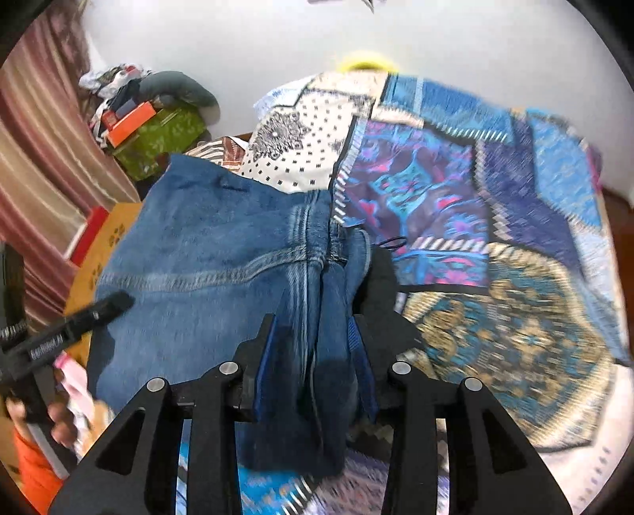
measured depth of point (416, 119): 32.0cm.
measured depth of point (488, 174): 27.0cm.
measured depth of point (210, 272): 16.5cm.
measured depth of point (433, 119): 32.5cm.
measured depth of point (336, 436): 10.0cm.
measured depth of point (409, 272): 19.9cm.
